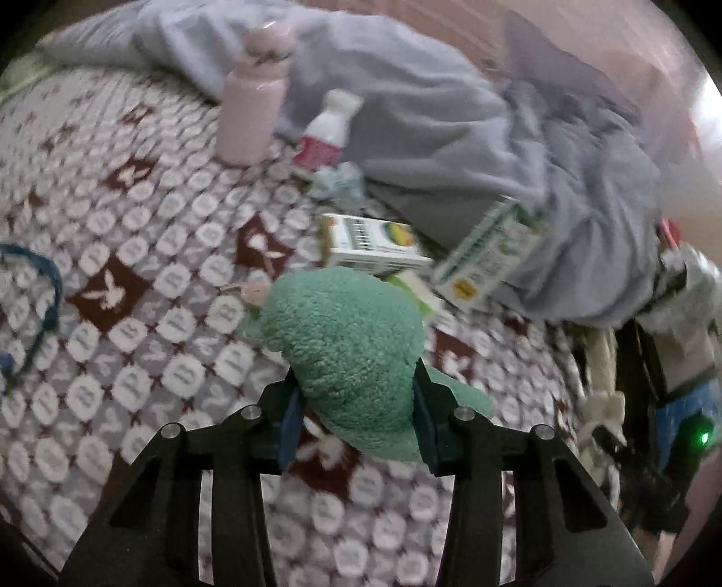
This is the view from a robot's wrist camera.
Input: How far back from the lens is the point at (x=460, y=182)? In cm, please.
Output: It's about 24.9 centimetres away.
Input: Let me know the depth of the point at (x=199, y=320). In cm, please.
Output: 16.9 centimetres or so.
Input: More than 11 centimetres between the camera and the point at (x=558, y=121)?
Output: Yep
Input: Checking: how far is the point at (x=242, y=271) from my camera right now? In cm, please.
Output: I'd estimate 20.5 centimetres.
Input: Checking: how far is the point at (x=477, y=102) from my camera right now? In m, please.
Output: Around 0.228 metres.
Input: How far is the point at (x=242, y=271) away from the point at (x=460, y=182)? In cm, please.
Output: Roughly 21.9 centimetres.
